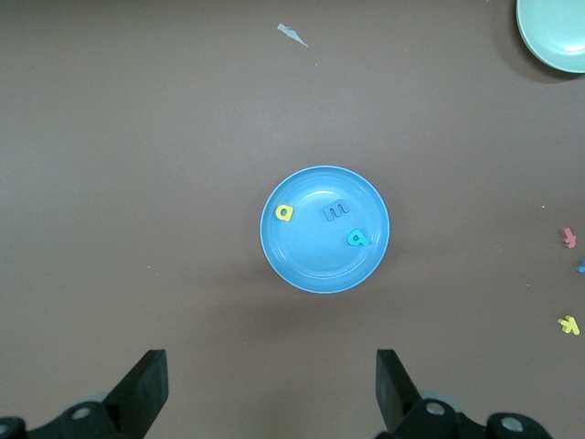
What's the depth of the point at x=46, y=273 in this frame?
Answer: about 57.7 centimeters
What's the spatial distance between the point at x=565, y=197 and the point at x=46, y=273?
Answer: about 84.7 centimeters
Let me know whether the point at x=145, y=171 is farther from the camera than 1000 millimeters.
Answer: no
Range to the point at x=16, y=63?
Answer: about 53.9 centimeters
